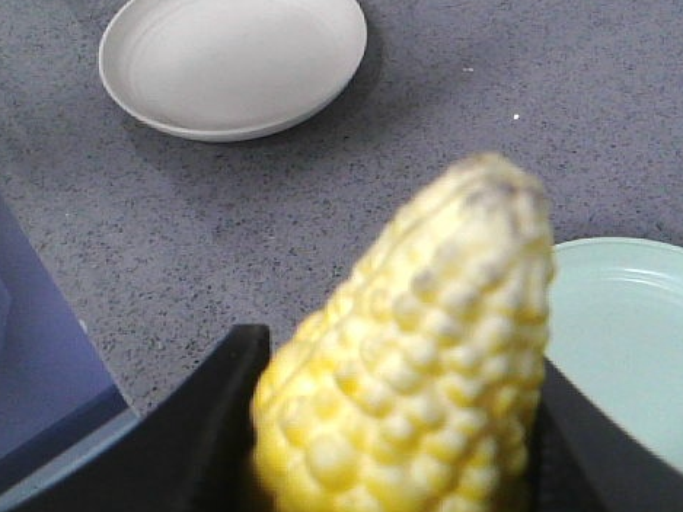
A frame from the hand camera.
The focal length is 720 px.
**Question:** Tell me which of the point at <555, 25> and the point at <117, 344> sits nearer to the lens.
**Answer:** point at <117, 344>

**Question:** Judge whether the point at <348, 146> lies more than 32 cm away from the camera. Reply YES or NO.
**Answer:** YES

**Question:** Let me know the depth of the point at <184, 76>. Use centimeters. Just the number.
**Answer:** 53.7

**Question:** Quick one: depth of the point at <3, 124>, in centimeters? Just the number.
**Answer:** 53.2

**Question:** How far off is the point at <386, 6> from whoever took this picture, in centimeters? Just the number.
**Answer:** 57.7

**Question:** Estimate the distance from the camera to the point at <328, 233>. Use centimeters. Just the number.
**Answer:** 45.3

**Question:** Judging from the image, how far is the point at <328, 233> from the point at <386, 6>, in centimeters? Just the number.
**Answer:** 23.2

